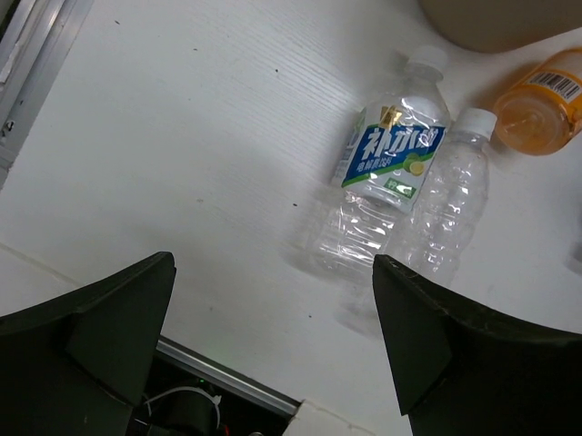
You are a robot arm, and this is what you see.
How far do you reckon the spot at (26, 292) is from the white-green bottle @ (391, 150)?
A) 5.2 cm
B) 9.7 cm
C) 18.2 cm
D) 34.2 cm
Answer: D
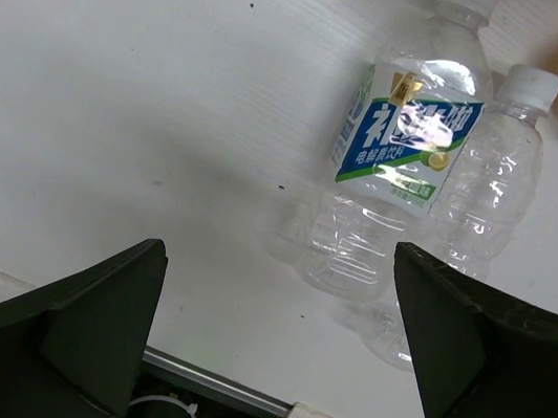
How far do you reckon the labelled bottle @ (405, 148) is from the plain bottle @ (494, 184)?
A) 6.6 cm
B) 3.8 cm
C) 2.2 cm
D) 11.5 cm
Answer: A
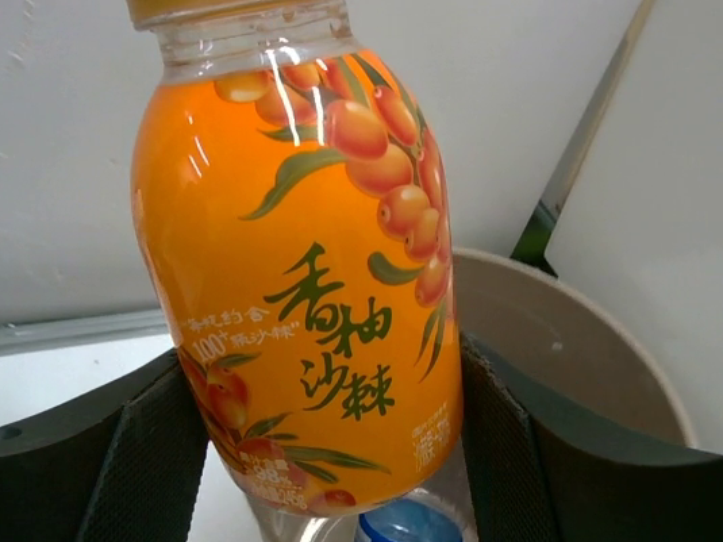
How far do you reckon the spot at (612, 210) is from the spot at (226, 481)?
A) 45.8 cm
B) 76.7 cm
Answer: A
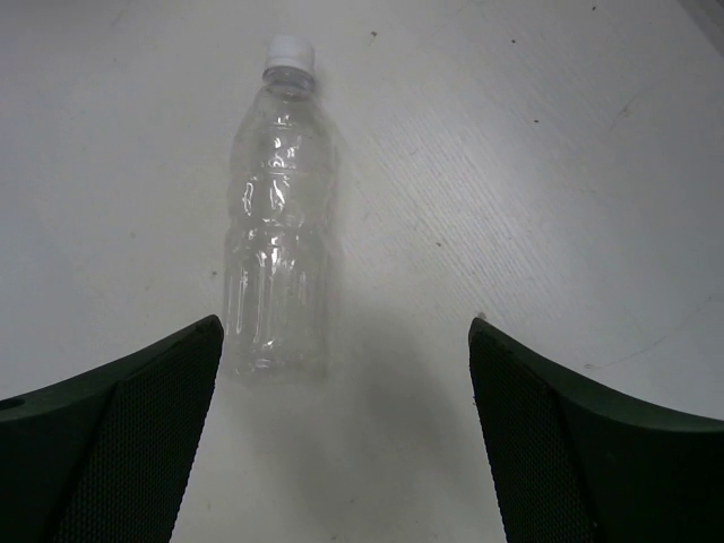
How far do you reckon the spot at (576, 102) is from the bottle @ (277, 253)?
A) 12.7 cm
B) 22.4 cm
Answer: B
